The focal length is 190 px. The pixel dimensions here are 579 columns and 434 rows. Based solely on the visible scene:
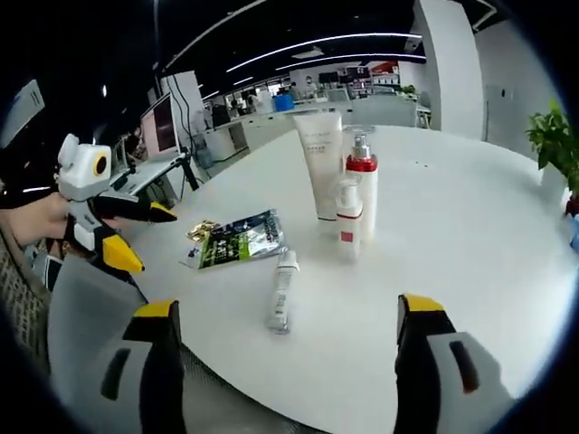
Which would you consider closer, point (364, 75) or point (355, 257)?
point (355, 257)

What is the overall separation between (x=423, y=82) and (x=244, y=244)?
18.727ft

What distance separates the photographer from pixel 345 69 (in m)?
3.628

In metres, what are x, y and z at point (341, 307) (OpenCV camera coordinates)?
(0.063, 0.108, 0.198)

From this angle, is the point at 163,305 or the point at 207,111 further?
the point at 207,111

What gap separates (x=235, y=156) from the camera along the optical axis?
11.607 ft

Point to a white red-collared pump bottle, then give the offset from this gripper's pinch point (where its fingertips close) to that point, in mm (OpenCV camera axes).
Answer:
[363, 185], offset (79, -92, 87)

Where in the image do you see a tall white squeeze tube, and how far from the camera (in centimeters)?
(322, 163), 23.6 centimeters

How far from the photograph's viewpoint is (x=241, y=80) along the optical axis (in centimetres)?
435.3

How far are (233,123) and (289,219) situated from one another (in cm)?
323.2

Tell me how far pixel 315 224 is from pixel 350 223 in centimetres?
12.8

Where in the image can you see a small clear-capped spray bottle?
[347,220]

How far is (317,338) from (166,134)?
73.4 centimetres

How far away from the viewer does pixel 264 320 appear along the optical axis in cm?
20.5

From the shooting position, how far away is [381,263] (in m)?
0.233

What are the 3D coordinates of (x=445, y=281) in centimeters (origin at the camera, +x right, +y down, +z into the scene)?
(20.6, 8.6, 17.4)

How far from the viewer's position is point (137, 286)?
0.937 feet

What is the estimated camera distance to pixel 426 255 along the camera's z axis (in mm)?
217

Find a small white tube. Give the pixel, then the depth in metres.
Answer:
(282, 291), 0.204 metres

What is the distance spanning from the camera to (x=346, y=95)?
273.6cm
